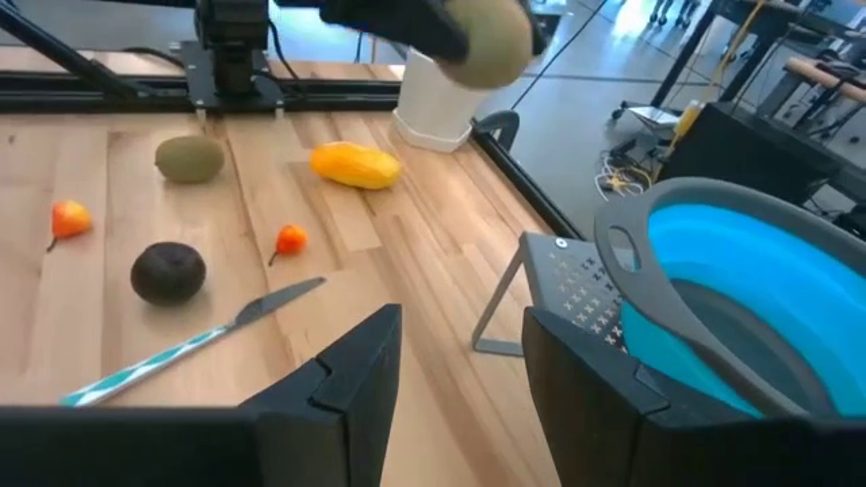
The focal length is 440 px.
Are my fingertips within 19 cm of the olive-brown oval fruit at 167,276?
Answer:
No
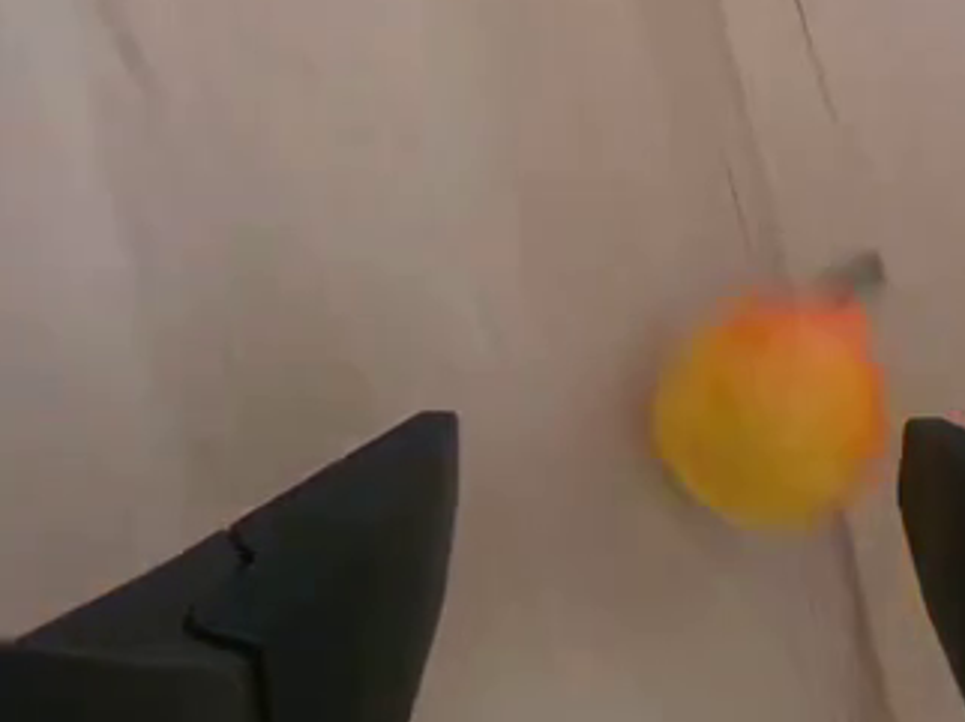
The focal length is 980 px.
Are my fingertips within 4 cm of the tiny orange pear-shaped fruit at 771,408?
Answer:
Yes
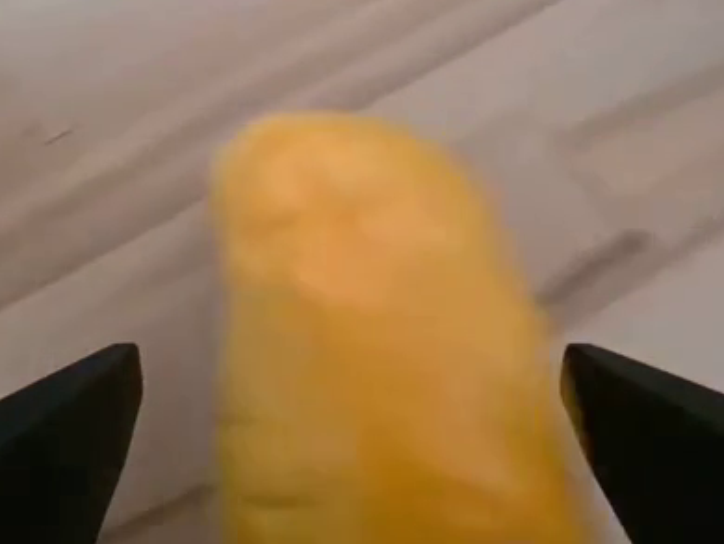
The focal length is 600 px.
Are my fingertips within 2 cm of the tiny orange pear-shaped fruit at 398,491?
Answer:
No
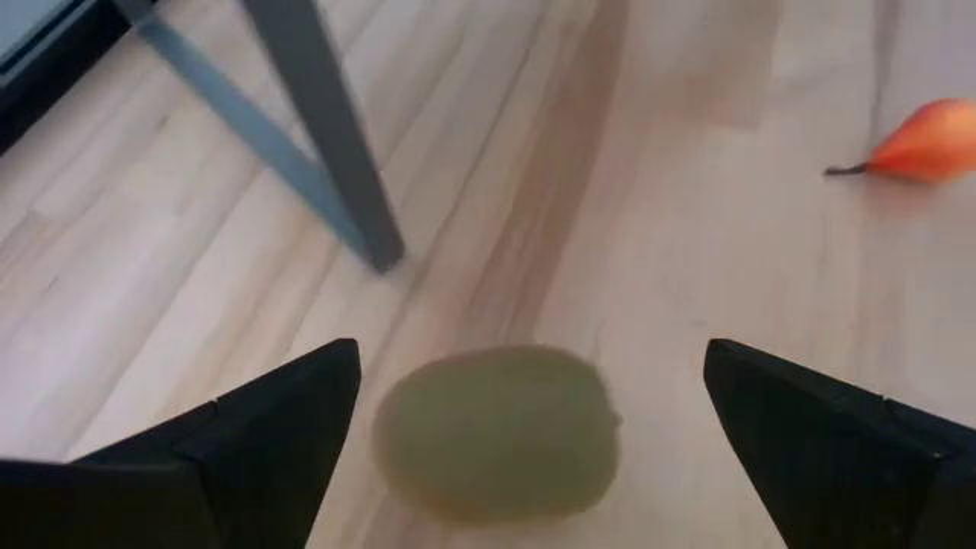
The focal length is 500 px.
Are my fingertips within 30 cm of the small orange pear-shaped fruit at 926,154?
Answer:
Yes
